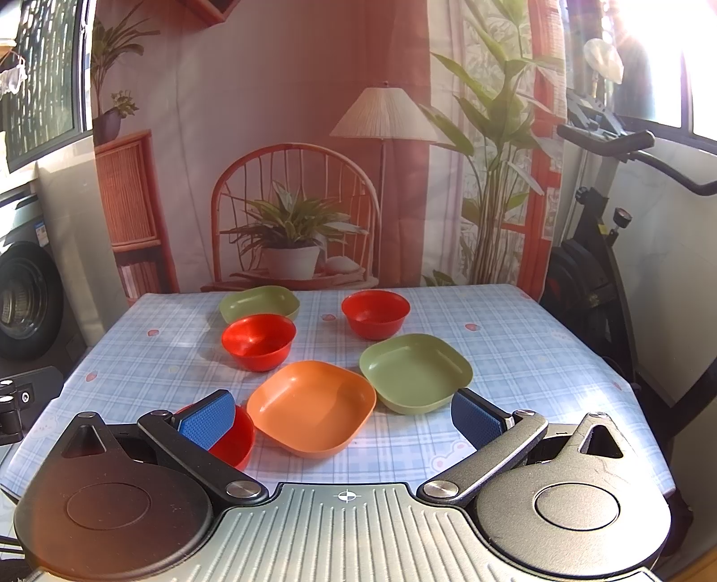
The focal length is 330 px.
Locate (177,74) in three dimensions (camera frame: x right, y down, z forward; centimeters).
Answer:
(-38.9, -55.6, 56.4)

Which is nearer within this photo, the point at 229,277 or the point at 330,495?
the point at 330,495

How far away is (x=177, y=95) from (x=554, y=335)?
97.3cm

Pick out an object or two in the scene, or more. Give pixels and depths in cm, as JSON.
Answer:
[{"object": "green plate", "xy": [415, 372], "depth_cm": 48.8}, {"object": "orange plate", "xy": [312, 410], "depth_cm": 43.4}, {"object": "table", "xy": [516, 340], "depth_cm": 55.0}]

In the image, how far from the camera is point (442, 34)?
0.539 metres

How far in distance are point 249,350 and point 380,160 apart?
1.649ft

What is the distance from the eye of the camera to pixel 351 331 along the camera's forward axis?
0.599m

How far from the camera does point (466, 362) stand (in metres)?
0.458

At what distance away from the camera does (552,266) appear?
93.1 cm

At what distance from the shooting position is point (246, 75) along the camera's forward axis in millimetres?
586

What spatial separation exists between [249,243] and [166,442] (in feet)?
2.557

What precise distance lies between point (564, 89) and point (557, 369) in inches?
28.55

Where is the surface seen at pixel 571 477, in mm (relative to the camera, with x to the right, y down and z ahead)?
(48, 35, 52)

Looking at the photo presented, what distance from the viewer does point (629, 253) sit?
2.110ft

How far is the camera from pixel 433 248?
2.724 ft

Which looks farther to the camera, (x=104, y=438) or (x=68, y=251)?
(x=68, y=251)

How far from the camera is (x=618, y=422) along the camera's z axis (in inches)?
13.96

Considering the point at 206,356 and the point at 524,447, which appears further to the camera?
the point at 206,356
